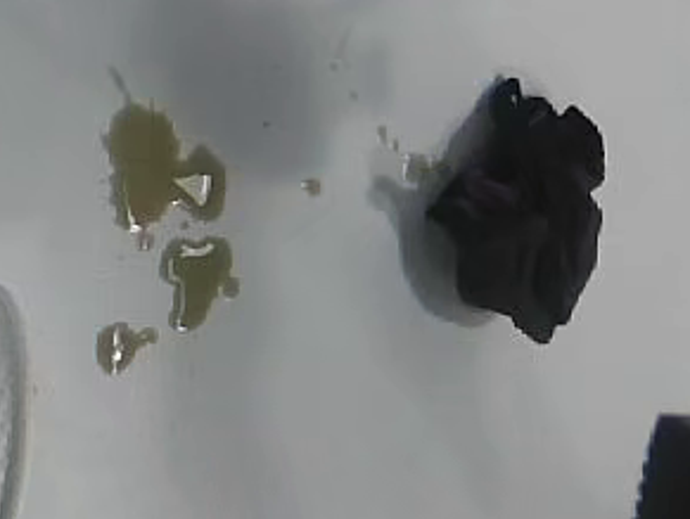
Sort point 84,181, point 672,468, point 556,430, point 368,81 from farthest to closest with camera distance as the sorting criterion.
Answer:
1. point 556,430
2. point 368,81
3. point 84,181
4. point 672,468

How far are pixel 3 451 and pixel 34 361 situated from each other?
9.8 centimetres

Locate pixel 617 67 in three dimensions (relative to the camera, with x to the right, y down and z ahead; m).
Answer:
(0.112, -0.080, 0.519)

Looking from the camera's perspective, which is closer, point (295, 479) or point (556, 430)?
point (295, 479)

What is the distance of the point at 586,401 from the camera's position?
56.1cm

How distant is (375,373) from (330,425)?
0.089 ft

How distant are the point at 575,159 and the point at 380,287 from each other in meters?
0.085

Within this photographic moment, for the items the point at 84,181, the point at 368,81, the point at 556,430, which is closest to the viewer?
the point at 84,181

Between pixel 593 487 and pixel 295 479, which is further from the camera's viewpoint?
pixel 593 487

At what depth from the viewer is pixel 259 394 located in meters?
0.437

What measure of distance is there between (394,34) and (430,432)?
162 mm

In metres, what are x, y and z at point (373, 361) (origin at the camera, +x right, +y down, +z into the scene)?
(0.010, 0.039, 0.470)

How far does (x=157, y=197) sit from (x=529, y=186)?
139 millimetres

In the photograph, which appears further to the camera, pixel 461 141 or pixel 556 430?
pixel 556 430

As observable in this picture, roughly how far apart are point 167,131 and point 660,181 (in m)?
0.256

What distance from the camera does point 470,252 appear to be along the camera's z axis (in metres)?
0.460

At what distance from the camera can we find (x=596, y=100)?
20.33 inches

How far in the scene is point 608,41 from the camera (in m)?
0.512

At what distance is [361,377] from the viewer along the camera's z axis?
1.537ft

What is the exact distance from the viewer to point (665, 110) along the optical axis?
0.545m

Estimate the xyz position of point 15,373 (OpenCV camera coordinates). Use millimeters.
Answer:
(-78, 27, 287)

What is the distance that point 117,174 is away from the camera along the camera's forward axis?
38.1cm

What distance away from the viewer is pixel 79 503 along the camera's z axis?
0.396 metres
